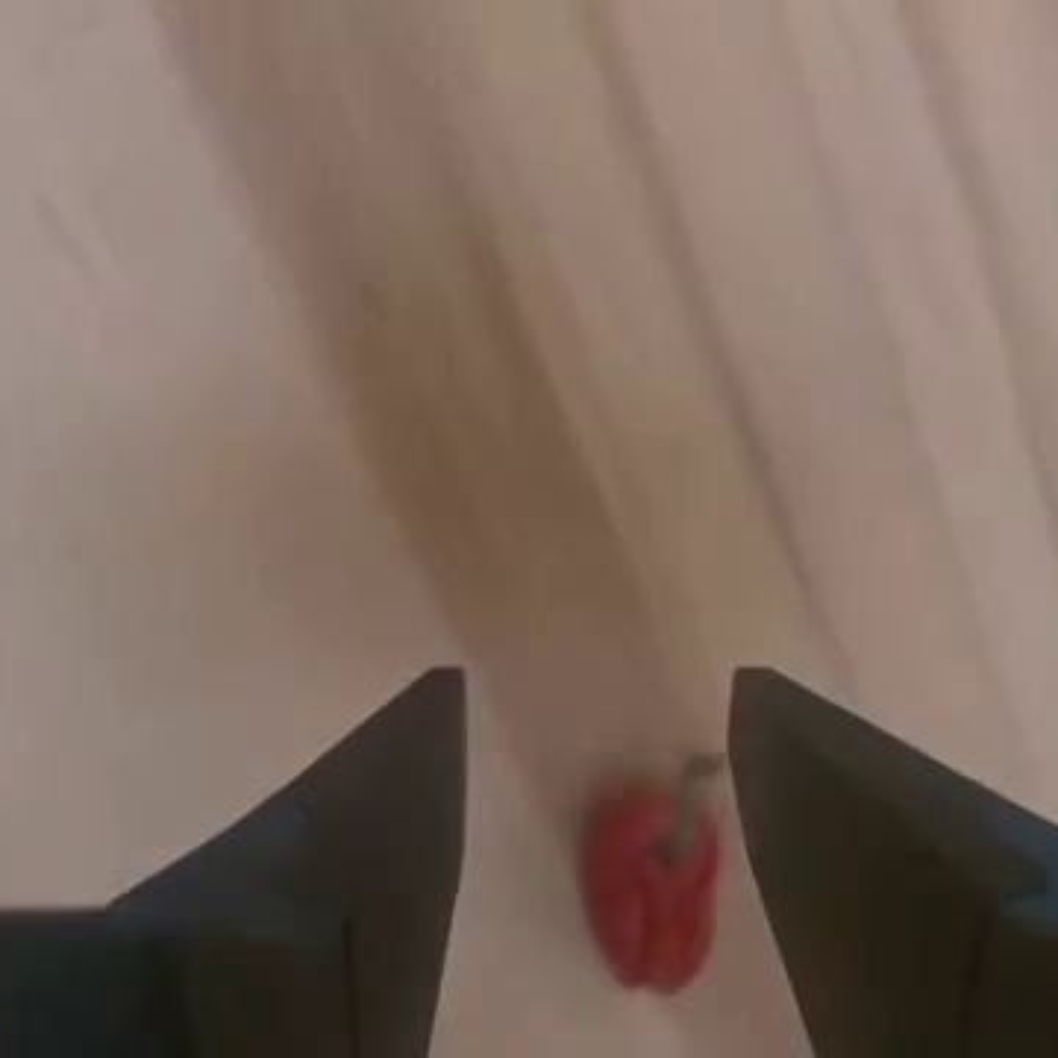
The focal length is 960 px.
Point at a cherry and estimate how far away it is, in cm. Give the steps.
Location: (650, 880)
Edges: (645, 988), (651, 774)
Span in pixels = sqrt((651 - 645)^2 + (988 - 774)^2) = 214 px
True span ≈ 3.3 cm
Distance = focal length * true span / span in pixels = 960 * 3.3 / 214 = 14.8 cm
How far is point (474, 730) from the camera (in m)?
0.142
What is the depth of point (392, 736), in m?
0.084
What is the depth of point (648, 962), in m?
0.145
